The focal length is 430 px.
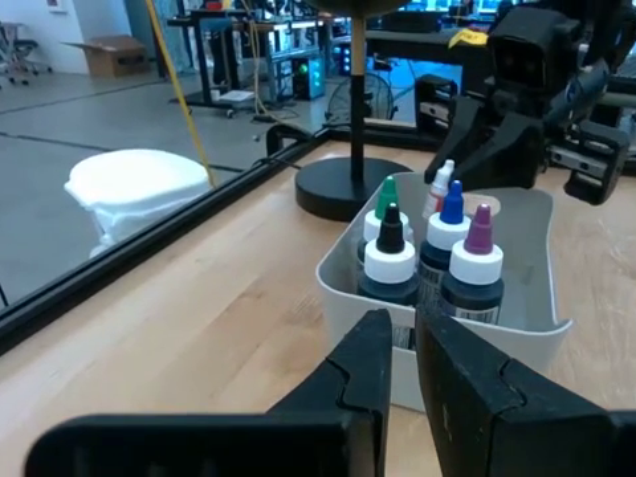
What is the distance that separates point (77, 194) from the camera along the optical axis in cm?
124.4

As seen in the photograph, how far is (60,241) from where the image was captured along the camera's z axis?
220.5 centimetres

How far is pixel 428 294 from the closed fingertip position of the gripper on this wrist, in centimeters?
15.2

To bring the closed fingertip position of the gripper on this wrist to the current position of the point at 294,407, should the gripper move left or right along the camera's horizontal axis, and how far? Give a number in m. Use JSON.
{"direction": "left", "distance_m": 0.024}

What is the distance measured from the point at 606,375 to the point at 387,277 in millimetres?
178

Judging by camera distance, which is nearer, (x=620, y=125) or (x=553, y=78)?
(x=553, y=78)

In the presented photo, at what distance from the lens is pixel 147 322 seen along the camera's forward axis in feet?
1.125

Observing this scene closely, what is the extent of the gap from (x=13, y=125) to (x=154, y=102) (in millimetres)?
1288

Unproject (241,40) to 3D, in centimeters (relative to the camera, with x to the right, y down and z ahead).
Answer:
(-77.7, -204.6, 453.3)

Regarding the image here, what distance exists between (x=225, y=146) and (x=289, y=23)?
175.0 cm

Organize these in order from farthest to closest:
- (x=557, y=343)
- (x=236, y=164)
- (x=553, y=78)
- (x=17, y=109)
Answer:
(x=17, y=109) > (x=236, y=164) > (x=553, y=78) > (x=557, y=343)

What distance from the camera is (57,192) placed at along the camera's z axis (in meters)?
2.768

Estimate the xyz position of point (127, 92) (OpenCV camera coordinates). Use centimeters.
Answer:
(-225.8, -175.0, 536.2)

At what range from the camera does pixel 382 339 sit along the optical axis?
0.083 meters

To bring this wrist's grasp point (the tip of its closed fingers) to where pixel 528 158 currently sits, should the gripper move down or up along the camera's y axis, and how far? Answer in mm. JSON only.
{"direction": "up", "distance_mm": 80}

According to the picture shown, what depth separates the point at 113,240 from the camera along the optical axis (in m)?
1.176

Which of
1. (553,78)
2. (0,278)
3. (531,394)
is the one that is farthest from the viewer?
(0,278)

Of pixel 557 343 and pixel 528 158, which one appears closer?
pixel 557 343

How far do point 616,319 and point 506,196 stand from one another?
0.130m

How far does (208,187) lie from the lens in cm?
126.2

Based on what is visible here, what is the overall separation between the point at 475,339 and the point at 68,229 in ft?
8.491

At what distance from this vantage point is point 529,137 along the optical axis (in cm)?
29.7

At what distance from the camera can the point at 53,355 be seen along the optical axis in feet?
1.035

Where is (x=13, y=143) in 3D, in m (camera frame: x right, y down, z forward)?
(-2.434, -0.761, 3.684)

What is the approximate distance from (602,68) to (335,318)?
317 millimetres

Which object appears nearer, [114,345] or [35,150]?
[114,345]

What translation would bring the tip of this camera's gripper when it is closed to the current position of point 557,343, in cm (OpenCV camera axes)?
(9.7, 3.2, 9.2)
